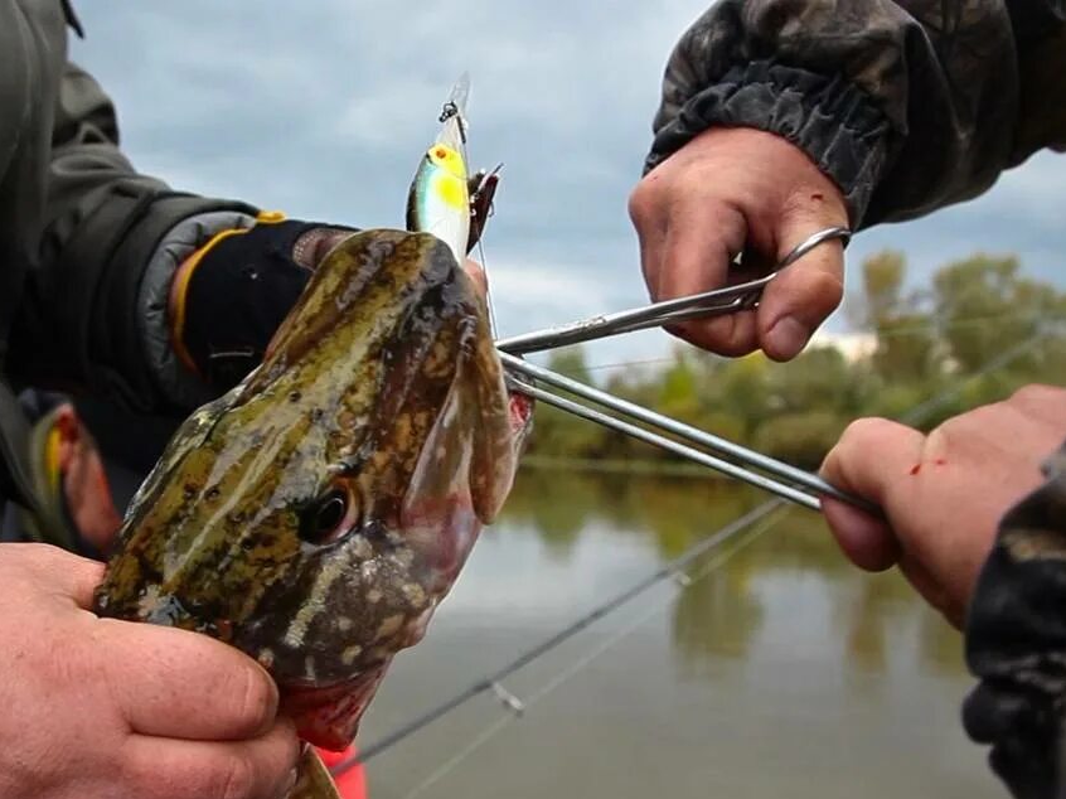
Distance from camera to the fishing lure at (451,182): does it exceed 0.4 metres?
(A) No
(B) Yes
B
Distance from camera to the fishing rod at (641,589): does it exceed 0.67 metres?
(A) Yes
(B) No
A
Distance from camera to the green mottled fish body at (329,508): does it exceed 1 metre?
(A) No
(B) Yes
A
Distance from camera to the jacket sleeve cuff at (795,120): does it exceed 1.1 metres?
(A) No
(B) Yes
A
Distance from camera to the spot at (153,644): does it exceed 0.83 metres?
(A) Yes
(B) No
B
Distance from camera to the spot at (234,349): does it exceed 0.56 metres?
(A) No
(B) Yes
B
